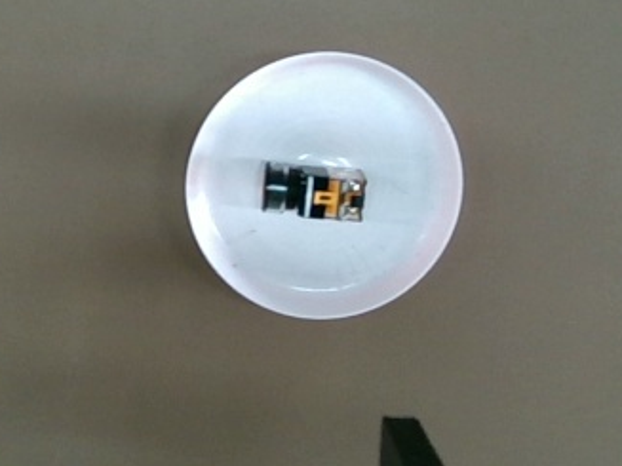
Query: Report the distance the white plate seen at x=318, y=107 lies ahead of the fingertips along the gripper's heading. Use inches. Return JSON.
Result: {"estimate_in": 13.4}
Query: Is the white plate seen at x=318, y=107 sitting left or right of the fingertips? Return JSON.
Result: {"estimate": "right"}
